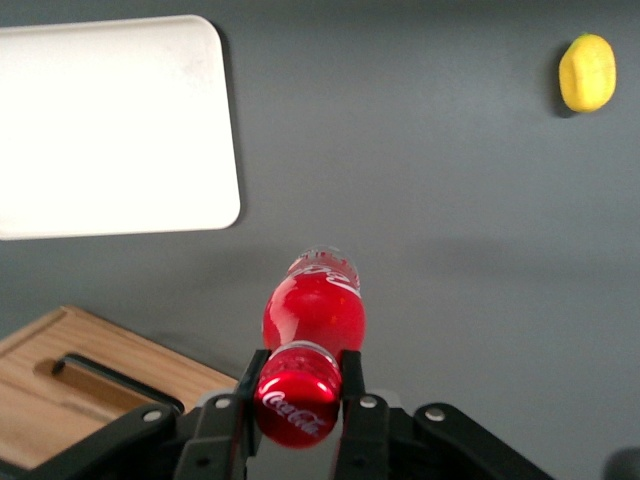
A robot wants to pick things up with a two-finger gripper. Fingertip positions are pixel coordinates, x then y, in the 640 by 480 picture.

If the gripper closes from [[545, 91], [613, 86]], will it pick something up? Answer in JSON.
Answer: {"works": true}

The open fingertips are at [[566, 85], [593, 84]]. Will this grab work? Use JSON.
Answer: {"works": false, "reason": "too_narrow"}

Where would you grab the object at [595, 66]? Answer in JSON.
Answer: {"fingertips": [[543, 90], [617, 78]]}

